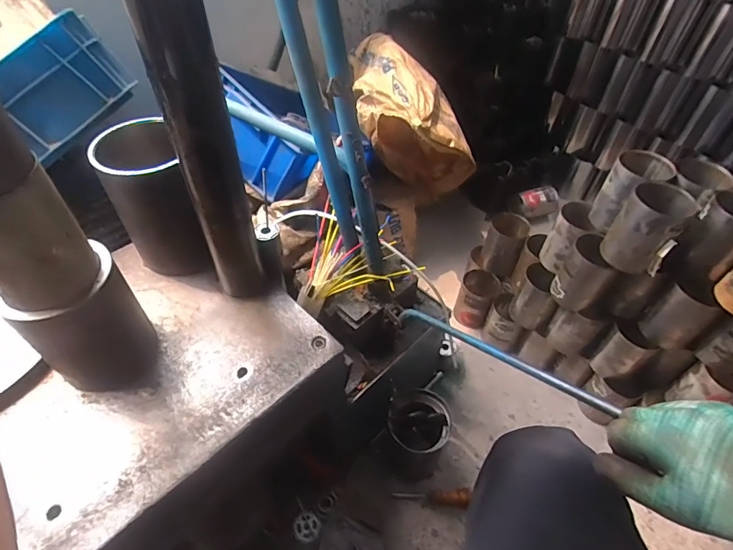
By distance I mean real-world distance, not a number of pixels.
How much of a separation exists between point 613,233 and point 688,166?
21.6 centimetres

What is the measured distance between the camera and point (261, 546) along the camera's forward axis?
0.773m

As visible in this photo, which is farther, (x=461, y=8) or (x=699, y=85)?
(x=461, y=8)

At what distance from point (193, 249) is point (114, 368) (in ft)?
0.608

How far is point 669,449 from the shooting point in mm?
332

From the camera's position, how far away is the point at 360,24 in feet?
4.206

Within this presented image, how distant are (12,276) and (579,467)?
0.554m

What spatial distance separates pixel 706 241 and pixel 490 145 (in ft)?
2.557

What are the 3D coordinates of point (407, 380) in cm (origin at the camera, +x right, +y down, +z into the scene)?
(9.0, 23.0, 94.6)

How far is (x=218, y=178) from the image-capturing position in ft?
1.584

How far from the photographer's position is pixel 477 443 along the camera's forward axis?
93.3 centimetres

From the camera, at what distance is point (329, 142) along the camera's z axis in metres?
0.602

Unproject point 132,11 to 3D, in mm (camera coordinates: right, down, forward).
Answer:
(-193, -217, 352)

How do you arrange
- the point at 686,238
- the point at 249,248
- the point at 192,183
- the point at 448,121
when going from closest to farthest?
the point at 192,183 → the point at 249,248 → the point at 686,238 → the point at 448,121

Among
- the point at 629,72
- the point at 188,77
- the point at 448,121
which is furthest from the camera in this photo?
the point at 629,72

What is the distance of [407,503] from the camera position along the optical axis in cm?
85.0

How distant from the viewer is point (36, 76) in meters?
0.567

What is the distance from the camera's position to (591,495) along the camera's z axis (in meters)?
0.406

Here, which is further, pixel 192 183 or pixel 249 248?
pixel 249 248

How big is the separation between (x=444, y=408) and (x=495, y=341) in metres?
0.320

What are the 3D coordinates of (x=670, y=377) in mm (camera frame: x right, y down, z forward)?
(598, 201, 850)

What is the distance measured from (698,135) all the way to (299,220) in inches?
43.30

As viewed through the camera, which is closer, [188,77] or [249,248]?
[188,77]
